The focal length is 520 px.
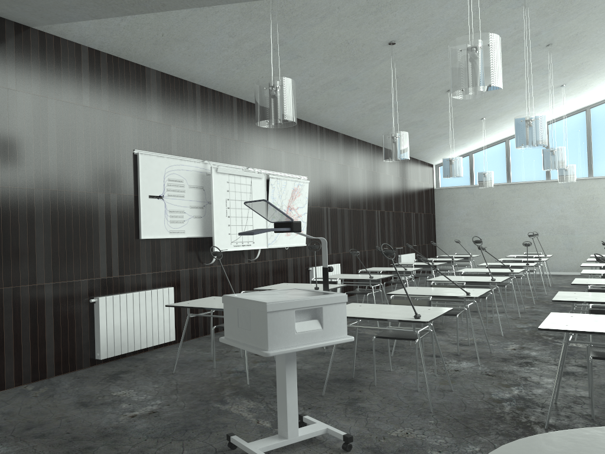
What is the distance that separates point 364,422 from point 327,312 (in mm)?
1054

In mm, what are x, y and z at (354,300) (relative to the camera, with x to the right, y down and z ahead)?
(980, 1379, 9824)

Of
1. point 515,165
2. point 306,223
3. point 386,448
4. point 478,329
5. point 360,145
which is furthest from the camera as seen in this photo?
point 515,165

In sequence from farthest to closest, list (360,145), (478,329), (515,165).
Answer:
(515,165), (360,145), (478,329)

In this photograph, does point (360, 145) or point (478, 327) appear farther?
point (360, 145)

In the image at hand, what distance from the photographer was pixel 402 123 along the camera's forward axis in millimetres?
10877

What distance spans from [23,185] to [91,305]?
1.35 m

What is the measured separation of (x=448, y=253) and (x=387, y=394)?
12.0 meters

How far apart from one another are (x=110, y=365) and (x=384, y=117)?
699cm

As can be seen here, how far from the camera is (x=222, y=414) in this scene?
381cm

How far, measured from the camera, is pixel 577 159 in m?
14.0

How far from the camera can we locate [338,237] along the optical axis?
1010 centimetres

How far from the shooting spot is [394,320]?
375 centimetres

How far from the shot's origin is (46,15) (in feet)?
14.6

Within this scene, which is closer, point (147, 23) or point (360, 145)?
point (147, 23)

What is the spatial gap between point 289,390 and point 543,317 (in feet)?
18.3

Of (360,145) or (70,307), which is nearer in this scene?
(70,307)

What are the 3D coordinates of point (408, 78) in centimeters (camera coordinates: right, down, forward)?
(175, -244, 863)

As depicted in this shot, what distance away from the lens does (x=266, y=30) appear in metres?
6.05

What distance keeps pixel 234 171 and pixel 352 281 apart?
448 centimetres

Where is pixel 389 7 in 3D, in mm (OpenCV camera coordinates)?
(1043, -2644, 6312)

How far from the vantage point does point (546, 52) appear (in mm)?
9181

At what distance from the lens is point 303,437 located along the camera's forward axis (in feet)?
10.3
